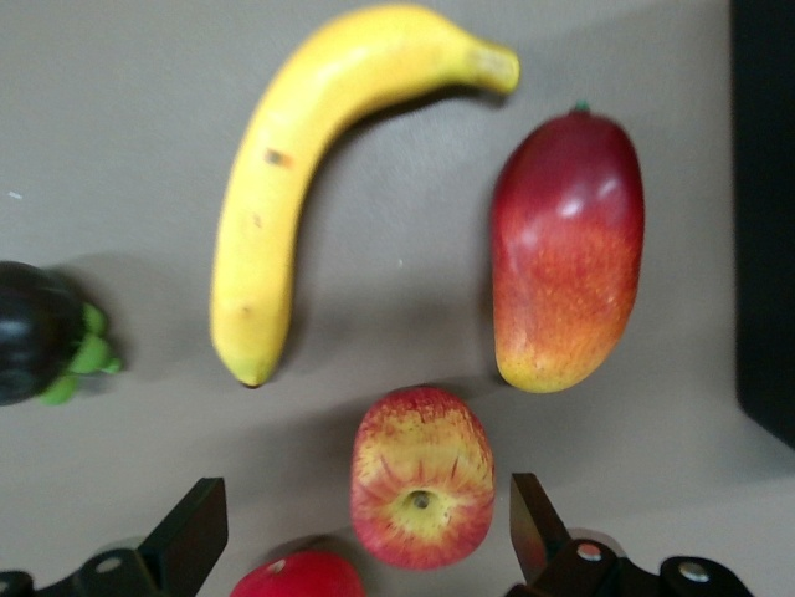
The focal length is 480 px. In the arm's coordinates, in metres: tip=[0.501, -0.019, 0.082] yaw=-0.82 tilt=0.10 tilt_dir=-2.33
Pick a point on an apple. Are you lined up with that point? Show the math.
Apple: pixel (421, 478)
Going straight down, the gripper lands at: (376, 432)
Error right in the image ≈ 0.018 m
Error up in the image ≈ -0.014 m
Image right, in the arm's axes = (cos(yaw), sin(yaw)) = (cos(-0.82), sin(-0.82)) = (0.682, -0.731)
Image up, in the arm's axes = (-sin(yaw), cos(yaw)) = (0.731, 0.682)
Move = error right × image right + error up × image up = 0.018 × (0.682, -0.731) + (-0.014) × (0.731, 0.682) = (0.002, -0.023) m
New position = tip + move = (0.501, -0.019) + (0.002, -0.023) = (0.503, -0.042) m
Length of the move = √(0.002² + (-0.023)²) = 0.023 m
Lined up (within 0.02 m)? 0.023 ≥ 0.02, so no
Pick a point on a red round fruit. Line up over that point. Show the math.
Red round fruit: pixel (299, 577)
Going straight down, the gripper lands at: (376, 432)
Error right in the image ≈ -0.040 m
Error up in the image ≈ -0.079 m
Image right, in the arm's axes = (cos(yaw), sin(yaw)) = (cos(-0.82), sin(-0.82)) = (0.682, -0.731)
Image up, in the arm's axes = (-sin(yaw), cos(yaw)) = (0.731, 0.682)
Move = error right × image right + error up × image up = -0.040 × (0.682, -0.731) + (-0.079) × (0.731, 0.682) = (-0.085, -0.025) m
New position = tip + move = (0.501, -0.019) + (-0.085, -0.025) = (0.416, -0.044) m
Length of the move = √((-0.085)² + (-0.025)²) = 0.089 m
Lined up to begin with (within 0.02 m)? 0.089 ≥ 0.02, so no
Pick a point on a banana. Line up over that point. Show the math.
Banana: pixel (291, 187)
Going straight down, the gripper lands at: (376, 432)
Error right in the image ≈ -0.033 m
Error up in the image ≈ 0.102 m
Image right, in the arm's axes = (cos(yaw), sin(yaw)) = (cos(-0.82), sin(-0.82)) = (0.682, -0.731)
Image up, in the arm's axes = (-sin(yaw), cos(yaw)) = (0.731, 0.682)
Move = error right × image right + error up × image up = -0.033 × (0.682, -0.731) + 0.102 × (0.731, 0.682) = (0.052, 0.094) m
New position = tip + move = (0.501, -0.019) + (0.052, 0.094) = (0.553, 0.075) m
Length of the move = √(0.052² + 0.094²) = 0.107 m
Lined up to begin with (within 0.02 m)? 0.107 ≥ 0.02, so no
